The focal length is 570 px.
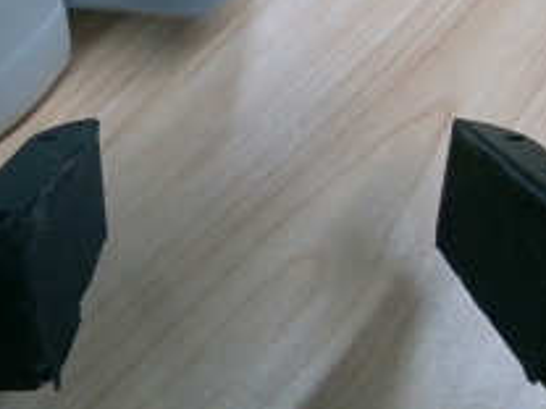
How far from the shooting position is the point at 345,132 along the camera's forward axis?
0.130 metres

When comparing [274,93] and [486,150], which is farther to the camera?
[274,93]

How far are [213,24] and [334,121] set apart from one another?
0.039 m

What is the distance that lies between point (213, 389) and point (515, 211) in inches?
2.37

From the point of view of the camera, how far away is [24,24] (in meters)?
0.100

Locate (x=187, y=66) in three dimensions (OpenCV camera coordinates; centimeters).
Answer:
(-2.0, -3.3, 13.3)

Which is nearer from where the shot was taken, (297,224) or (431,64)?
(297,224)

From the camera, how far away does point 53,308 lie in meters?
0.078

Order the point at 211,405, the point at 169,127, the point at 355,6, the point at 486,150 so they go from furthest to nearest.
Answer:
the point at 355,6, the point at 169,127, the point at 211,405, the point at 486,150

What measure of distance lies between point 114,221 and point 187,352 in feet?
0.100

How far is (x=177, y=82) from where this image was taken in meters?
0.131

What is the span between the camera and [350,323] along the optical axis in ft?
0.367

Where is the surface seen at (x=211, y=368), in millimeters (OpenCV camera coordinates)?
(-12, 30, 106)

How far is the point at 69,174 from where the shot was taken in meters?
0.084

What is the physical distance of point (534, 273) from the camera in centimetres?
7.6

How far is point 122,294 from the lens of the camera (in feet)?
0.359

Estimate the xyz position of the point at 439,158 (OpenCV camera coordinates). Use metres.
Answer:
(0.037, -0.010, 0.129)

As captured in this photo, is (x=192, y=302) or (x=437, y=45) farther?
(x=437, y=45)

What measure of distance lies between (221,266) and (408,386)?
4.1 cm

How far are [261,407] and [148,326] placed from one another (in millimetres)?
25

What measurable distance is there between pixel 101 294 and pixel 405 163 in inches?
2.77

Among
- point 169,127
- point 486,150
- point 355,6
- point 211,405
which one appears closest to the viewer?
point 486,150

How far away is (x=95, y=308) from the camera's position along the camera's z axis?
10.8 cm
